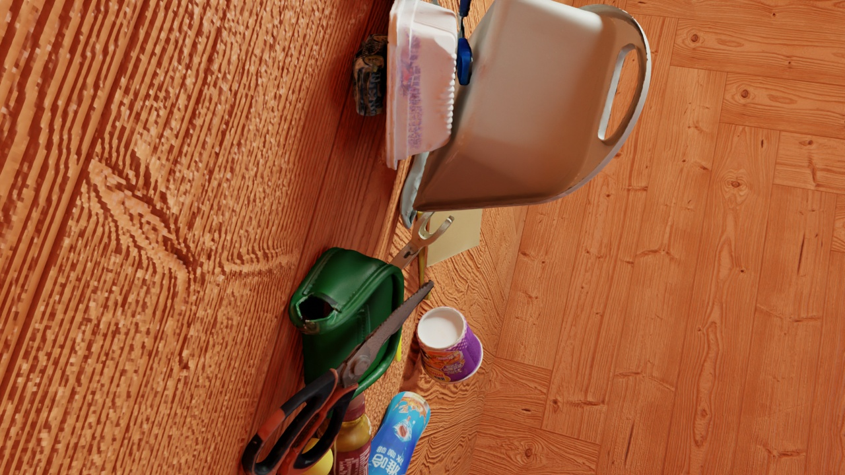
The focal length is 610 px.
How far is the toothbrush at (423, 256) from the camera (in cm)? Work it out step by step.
Edges: (424, 226), (420, 287)
True size across the view ≈ 9.4 cm
Size in the image = √((424 - 420)² + (287 - 226)²) = 61 px
Depth = focal length × true size / size in the image = 610 × 9.4 / 61 = 94.0 cm
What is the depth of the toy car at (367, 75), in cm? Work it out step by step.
Edges: (371, 34), (368, 115)
True size across the view ≈ 7.2 cm
Size in the image = √((371 - 368)² + (115 - 34)²) = 81 px
Depth = focal length × true size / size in the image = 610 × 7.2 / 81 = 54.2 cm
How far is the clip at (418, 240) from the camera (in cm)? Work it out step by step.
Edges: (399, 268), (452, 215)
True size across the view ≈ 9.4 cm
Size in the image = √((452 - 399)² + (268 - 215)²) = 75 px
Depth = focal length × true size / size in the image = 610 × 9.4 / 75 = 76.5 cm
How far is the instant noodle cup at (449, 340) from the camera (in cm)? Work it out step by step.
Edges: (449, 306), (449, 383)
True size across the view ≈ 12.8 cm
Size in the image = 383 - 306 = 77 px
Depth = focal length × true size / size in the image = 610 × 12.8 / 77 = 101.4 cm
